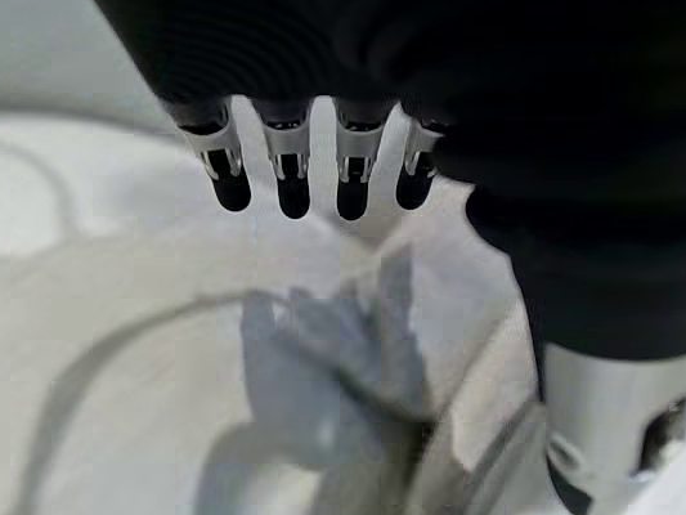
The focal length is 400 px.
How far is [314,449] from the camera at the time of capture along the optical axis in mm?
143

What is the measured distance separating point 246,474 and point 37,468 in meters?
0.068

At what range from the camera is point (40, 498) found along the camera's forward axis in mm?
125

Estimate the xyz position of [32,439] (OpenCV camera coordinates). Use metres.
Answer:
(-0.106, 0.062, 0.134)

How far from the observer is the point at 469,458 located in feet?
0.359

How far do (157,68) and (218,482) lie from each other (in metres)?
0.124

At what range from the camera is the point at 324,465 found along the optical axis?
14.0cm

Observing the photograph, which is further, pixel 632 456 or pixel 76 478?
pixel 76 478

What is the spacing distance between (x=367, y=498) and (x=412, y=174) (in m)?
0.124

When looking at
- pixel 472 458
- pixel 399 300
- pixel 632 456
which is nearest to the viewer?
pixel 632 456

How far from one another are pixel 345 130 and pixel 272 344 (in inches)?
3.51

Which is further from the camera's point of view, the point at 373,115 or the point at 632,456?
the point at 373,115

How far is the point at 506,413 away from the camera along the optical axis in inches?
4.36

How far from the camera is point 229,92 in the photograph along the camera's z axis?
0.086 meters

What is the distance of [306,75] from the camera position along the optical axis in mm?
80

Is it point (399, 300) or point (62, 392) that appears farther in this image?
point (399, 300)

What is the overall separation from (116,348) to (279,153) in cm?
9.9

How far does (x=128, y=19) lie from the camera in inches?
2.79

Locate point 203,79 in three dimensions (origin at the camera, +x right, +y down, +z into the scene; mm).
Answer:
(-27, -34, 84)

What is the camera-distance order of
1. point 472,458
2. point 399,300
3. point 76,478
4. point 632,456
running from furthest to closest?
point 399,300 → point 76,478 → point 472,458 → point 632,456

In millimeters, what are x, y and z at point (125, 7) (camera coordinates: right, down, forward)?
(-34, -39, 69)

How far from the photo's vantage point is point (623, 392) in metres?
0.060

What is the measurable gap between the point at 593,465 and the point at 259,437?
111 millimetres
